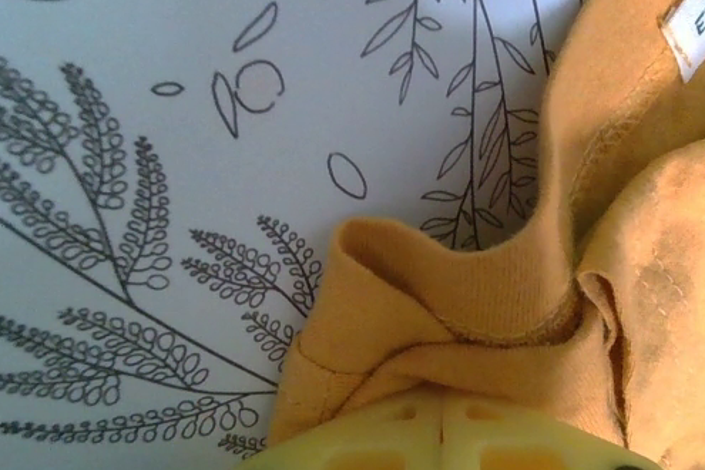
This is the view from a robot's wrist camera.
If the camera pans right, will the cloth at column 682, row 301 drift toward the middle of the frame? yes
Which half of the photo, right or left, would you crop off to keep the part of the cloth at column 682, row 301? left
